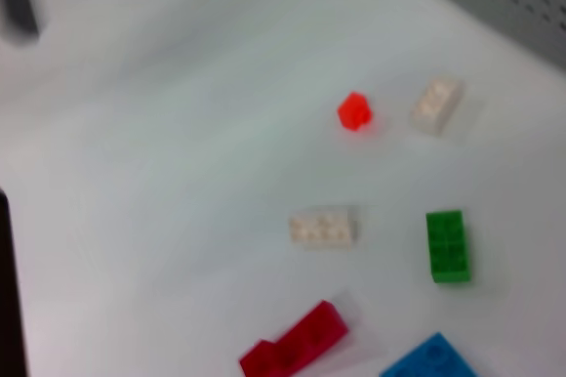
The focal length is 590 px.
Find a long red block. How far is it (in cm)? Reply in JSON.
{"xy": [295, 340], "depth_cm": 26.8}
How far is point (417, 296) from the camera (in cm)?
26.9
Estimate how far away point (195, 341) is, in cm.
29.4
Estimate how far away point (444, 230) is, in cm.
27.4
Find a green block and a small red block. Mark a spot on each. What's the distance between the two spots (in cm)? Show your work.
Green block: pixel (448, 245), depth ≈ 26.9 cm
Small red block: pixel (354, 111), depth ≈ 33.4 cm
Offset across the image ≈ 7.2 cm
Depth offset = 33.4 - 26.9 = 6.5 cm
Straight-line distance = √(offset across the image² + depth offset²) = √(7.2² + 6.5²) = 9.7 cm
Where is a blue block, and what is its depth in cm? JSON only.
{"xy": [429, 358], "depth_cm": 24.4}
